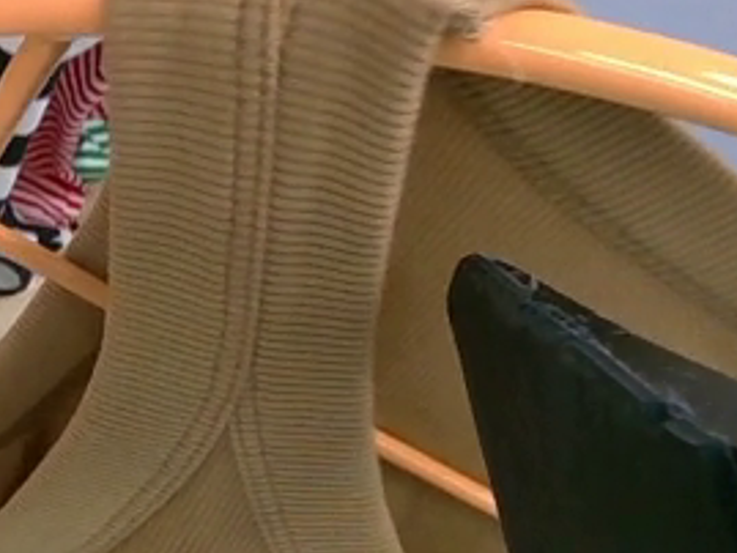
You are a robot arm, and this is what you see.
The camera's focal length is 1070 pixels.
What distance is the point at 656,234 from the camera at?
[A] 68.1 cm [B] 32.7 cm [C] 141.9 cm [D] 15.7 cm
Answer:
[D] 15.7 cm
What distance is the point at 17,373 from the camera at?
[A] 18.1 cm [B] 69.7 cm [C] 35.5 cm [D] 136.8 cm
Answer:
[A] 18.1 cm
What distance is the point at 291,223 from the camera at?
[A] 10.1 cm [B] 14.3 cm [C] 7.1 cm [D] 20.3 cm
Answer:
[B] 14.3 cm
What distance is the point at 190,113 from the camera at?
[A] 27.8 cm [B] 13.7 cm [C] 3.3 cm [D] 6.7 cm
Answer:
[B] 13.7 cm
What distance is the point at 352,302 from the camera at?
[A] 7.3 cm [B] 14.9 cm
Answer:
[B] 14.9 cm
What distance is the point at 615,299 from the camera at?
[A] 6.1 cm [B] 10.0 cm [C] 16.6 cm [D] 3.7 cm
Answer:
[C] 16.6 cm
